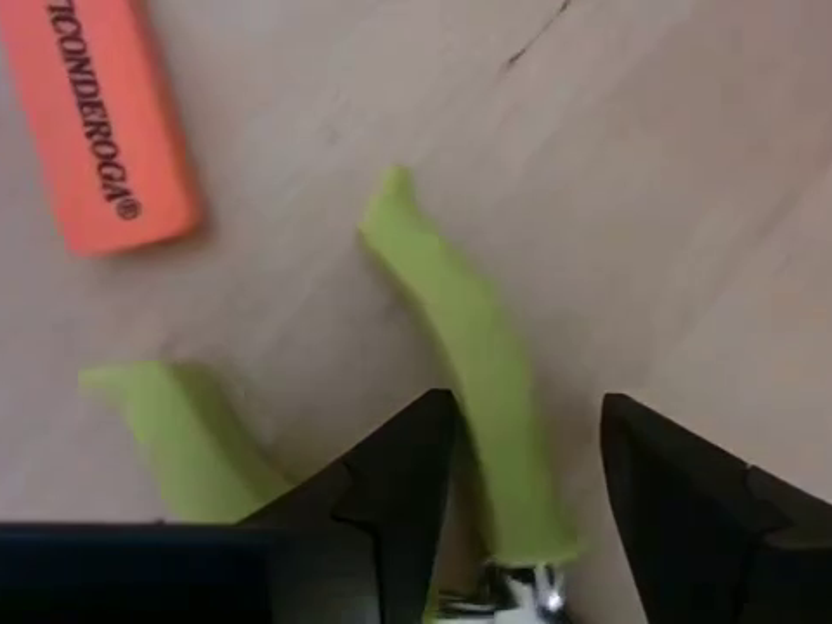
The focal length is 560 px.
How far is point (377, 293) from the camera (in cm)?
10.8
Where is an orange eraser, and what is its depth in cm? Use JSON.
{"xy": [94, 111], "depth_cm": 9.6}
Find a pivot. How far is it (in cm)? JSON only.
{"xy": [526, 597], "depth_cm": 10.3}
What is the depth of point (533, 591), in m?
0.10
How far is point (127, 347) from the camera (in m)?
0.10
